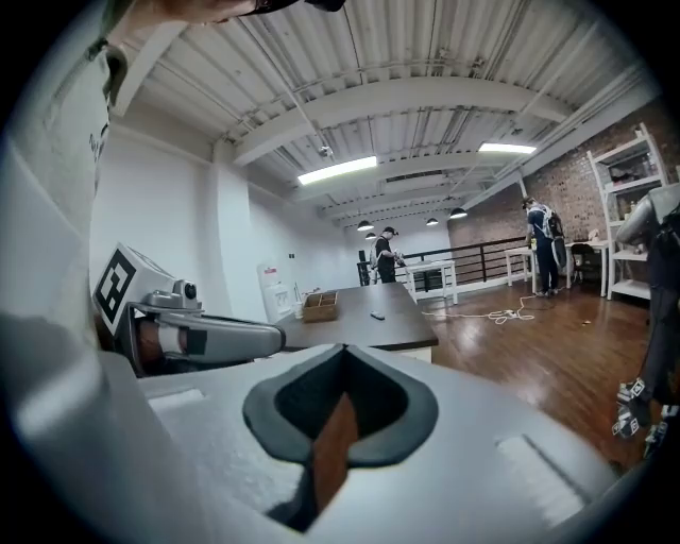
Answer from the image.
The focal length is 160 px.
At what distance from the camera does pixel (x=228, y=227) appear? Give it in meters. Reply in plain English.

It's roughly 1.60 m from the lens.

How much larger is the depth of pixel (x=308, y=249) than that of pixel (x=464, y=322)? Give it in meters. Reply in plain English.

2.06 m more distance.

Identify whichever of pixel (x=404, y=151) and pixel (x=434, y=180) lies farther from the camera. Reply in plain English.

Pixel (x=434, y=180), I'd say.

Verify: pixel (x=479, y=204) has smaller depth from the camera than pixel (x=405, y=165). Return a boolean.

False

